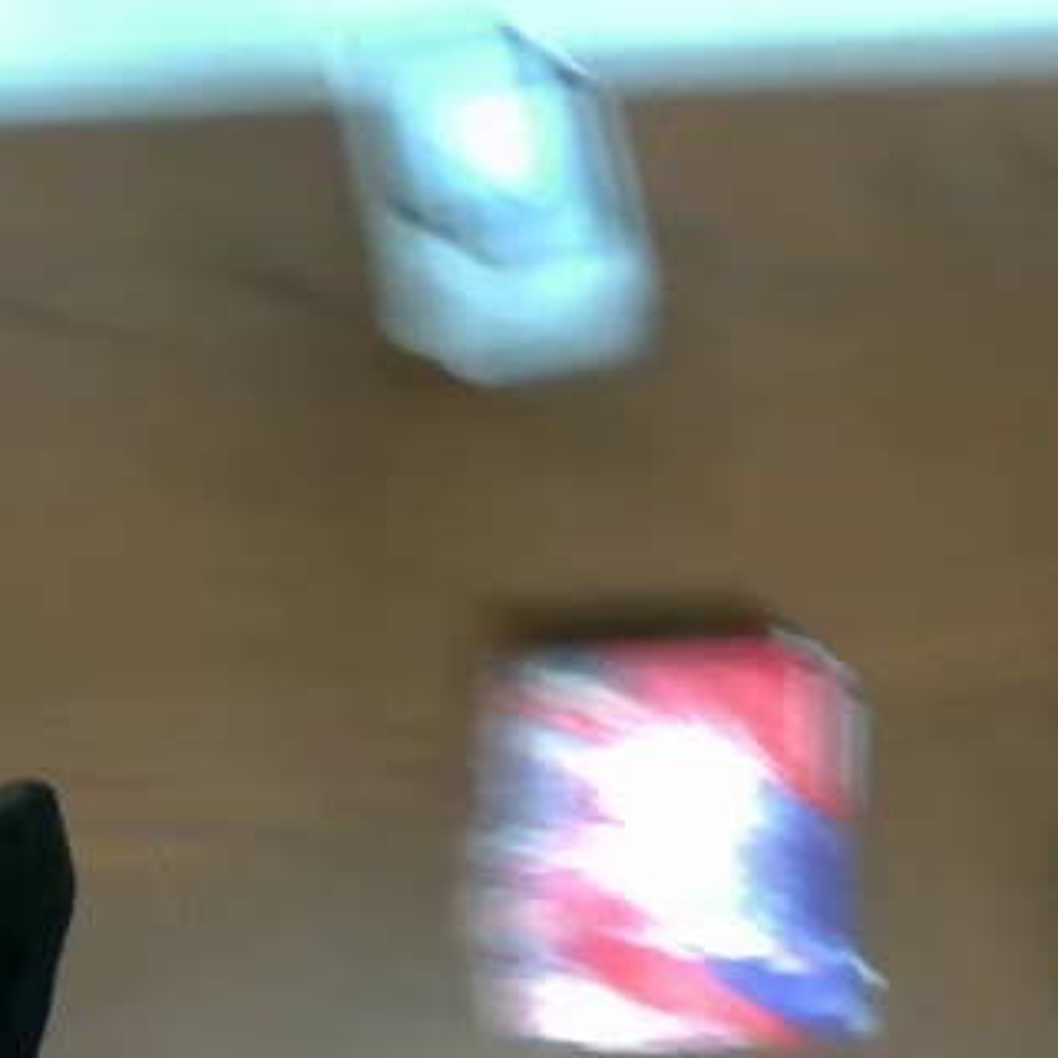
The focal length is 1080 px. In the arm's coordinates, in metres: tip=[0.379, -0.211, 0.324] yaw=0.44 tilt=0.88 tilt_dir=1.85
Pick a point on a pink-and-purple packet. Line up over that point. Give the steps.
Pink-and-purple packet: at (679, 742)
Spot straight below the gripper: (390, 907)
Gap right in the image ≈ 0.093 m
Gap up in the image ≈ 0.054 m
Image right, in the arm's axes = (cos(yaw), sin(yaw)) = (cos(0.44), sin(0.44)) = (0.905, 0.426)
Image up, in the arm's axes = (-sin(yaw), cos(yaw)) = (-0.426, 0.905)
Move = gap right × image right + gap up × image up = 0.093 × (0.905, 0.426) + 0.054 × (-0.426, 0.905) = (0.061, 0.088) m
Target = tip + move = (0.379, -0.211) + (0.061, 0.088) = (0.440, -0.123) m
Length of the move = √(0.061² + 0.088²) = 0.107 m
Lined up already (within 0.02 m)? 0.107 ≥ 0.02, so no
